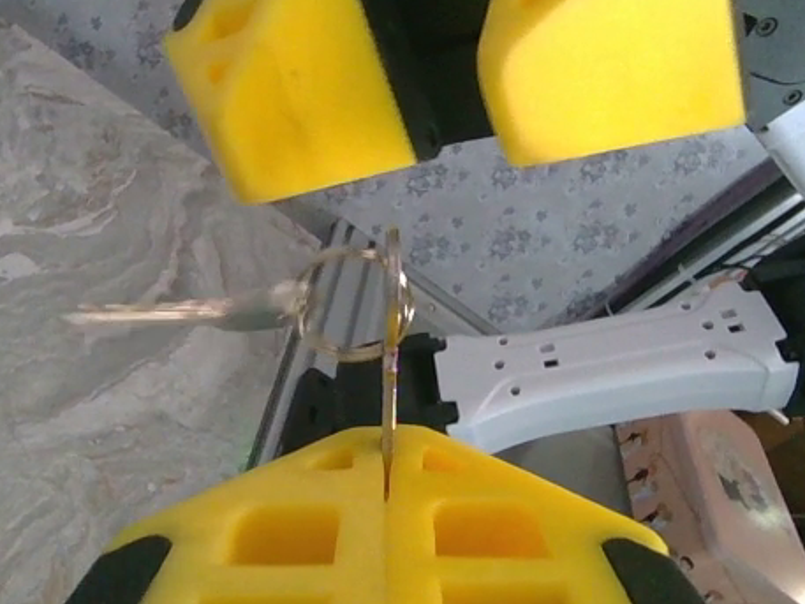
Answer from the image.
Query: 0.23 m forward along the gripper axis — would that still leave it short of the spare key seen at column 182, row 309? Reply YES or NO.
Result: YES
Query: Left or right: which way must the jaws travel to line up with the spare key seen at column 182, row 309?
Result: left
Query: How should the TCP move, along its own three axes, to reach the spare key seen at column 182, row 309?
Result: left 0.137 m, down 0.213 m and forward 0.342 m
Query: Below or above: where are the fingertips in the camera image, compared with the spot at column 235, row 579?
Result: above
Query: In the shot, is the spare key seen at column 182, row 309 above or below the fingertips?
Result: above
